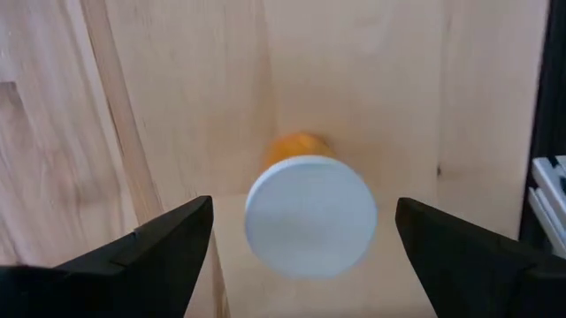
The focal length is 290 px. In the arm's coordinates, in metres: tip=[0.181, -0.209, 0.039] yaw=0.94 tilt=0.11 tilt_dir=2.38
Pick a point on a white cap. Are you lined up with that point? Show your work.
White cap: at (309, 220)
Where the gripper would land: (311, 211)
Error right in the image ~ -0.002 m
Error up in the image ~ 0.006 m, ignoring height (the point only appears below the landing spot because of the viewpoint)
Image right, in the arm's axes = (cos(yaw), sin(yaw)) = (cos(0.94), sin(0.94)) = (0.590, 0.808)
Image up, in the arm's axes = (-sin(yaw), cos(yaw)) = (-0.808, 0.590)
Move = error right * image right + error up * image up = -0.002 * (0.590, 0.808) + 0.006 * (-0.808, 0.590) = (-0.006, 0.002) m
New position = tip + move = (0.181, -0.209) + (-0.006, 0.002) = (0.175, -0.207) m
Length of the move = sqrt((-0.006)**2 + 0.002**2) = 0.006 m
Lined up (within 0.02 m)? 0.006 < 0.02, so yes
